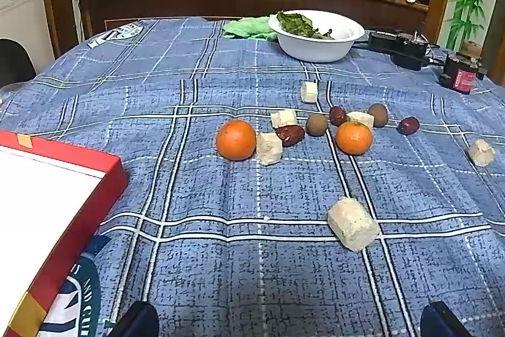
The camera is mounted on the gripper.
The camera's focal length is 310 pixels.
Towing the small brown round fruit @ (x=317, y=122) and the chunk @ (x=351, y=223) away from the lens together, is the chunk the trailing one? yes
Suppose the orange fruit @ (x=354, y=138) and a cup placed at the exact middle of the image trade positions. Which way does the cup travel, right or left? right
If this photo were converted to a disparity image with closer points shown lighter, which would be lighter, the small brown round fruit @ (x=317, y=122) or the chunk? the chunk
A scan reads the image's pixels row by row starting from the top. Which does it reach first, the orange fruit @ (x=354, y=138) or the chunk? the orange fruit
